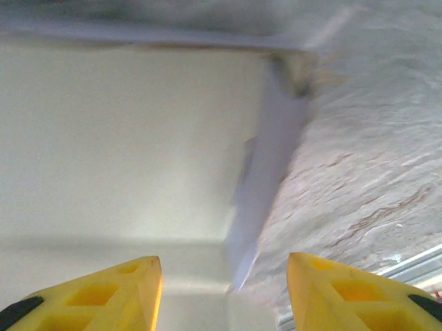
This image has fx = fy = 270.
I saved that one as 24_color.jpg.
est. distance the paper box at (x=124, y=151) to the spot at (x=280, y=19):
0.082m
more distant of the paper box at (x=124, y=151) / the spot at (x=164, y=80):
the paper box at (x=124, y=151)
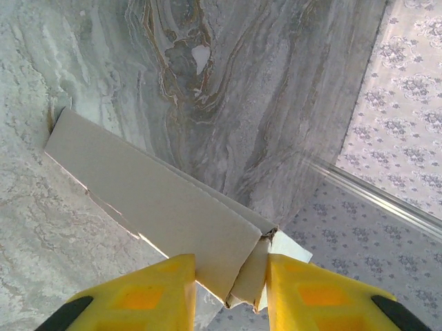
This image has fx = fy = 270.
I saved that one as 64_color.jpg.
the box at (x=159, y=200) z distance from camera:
0.106m
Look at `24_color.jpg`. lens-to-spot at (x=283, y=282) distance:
0.237m
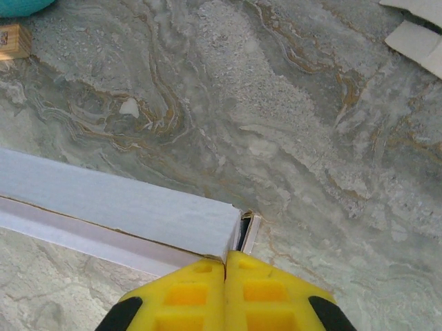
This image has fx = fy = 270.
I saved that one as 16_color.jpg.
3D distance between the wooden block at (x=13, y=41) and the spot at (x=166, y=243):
0.311m
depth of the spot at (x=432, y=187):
0.206m
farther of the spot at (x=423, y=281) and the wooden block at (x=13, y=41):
the wooden block at (x=13, y=41)
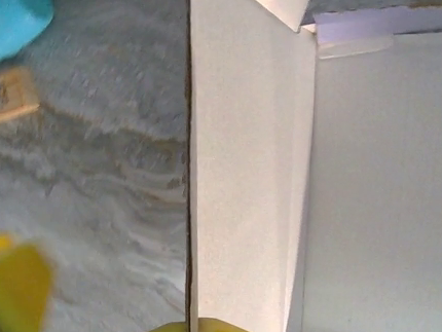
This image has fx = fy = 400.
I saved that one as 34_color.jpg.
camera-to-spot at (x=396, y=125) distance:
0.223m
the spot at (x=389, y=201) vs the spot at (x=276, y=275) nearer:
the spot at (x=276, y=275)
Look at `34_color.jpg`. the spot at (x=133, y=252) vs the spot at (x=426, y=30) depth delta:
0.067m
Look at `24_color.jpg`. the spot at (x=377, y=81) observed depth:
0.105m
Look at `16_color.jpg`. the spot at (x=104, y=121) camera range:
0.265m
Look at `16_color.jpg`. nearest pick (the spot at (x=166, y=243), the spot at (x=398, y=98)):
the spot at (x=166, y=243)
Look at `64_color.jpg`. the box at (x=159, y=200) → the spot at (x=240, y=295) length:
0.046m
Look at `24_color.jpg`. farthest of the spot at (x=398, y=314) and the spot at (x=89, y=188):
the spot at (x=89, y=188)
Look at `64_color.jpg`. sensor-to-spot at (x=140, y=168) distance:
0.114m
